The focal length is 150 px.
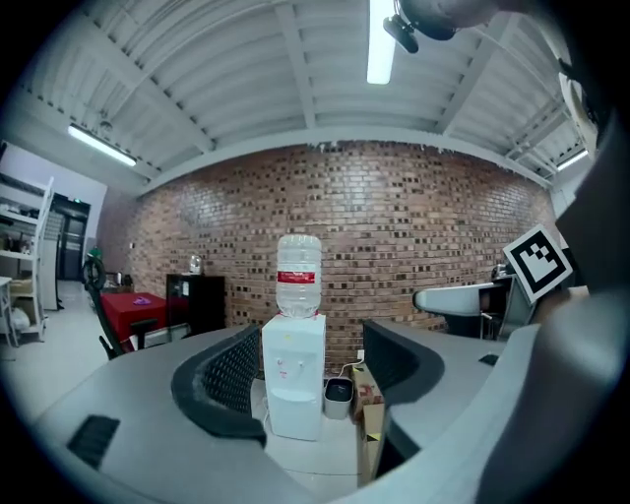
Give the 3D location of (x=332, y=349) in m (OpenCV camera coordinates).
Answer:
(0.164, 0.861, 1.147)

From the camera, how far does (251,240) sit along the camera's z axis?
135.6cm

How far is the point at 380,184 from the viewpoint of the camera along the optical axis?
126.0 cm

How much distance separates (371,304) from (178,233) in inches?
92.18

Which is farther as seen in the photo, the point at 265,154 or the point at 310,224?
the point at 265,154

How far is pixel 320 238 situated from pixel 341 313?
661mm

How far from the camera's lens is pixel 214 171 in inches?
61.08

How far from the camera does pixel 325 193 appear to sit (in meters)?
1.316

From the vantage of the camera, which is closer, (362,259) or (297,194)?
(362,259)

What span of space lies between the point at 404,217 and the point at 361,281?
2.273ft

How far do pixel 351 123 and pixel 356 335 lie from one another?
7.735 feet

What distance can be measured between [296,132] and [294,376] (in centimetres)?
220.6

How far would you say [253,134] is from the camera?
1640 millimetres

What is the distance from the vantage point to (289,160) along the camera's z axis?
141.2 centimetres

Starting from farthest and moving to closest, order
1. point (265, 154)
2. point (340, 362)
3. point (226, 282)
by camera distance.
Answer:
point (265, 154) → point (226, 282) → point (340, 362)

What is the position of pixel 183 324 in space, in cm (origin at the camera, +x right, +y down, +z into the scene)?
(-105.3, 59.6, 90.3)

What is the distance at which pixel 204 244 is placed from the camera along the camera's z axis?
1432 millimetres

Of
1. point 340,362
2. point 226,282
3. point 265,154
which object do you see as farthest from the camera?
point 265,154

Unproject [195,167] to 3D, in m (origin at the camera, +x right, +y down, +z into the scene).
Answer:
(-1.682, -1.192, 1.622)

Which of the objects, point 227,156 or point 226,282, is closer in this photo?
point 226,282

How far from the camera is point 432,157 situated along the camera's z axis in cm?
122.2

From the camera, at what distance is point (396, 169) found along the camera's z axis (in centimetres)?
125.7

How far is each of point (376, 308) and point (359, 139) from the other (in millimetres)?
1710
